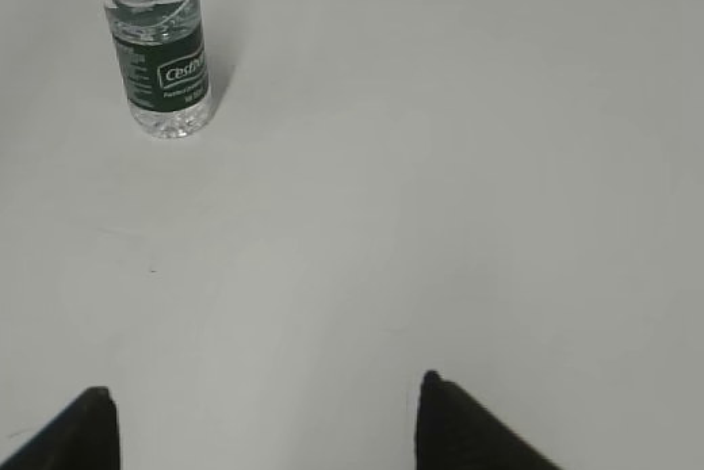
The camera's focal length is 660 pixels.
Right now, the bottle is 357mm from the gripper tips.
